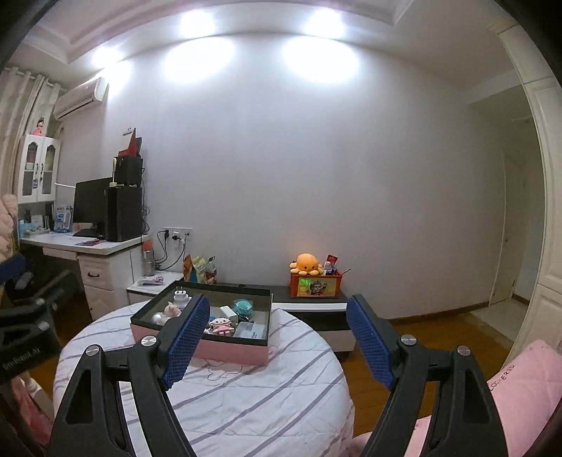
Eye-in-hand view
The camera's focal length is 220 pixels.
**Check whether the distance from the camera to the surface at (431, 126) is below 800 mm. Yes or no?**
no

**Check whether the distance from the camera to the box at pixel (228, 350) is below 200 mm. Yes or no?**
no

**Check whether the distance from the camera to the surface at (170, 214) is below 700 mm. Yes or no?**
no

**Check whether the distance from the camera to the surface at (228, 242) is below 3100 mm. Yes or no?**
yes

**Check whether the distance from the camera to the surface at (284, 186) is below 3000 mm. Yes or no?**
yes

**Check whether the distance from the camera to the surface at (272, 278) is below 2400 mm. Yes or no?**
yes

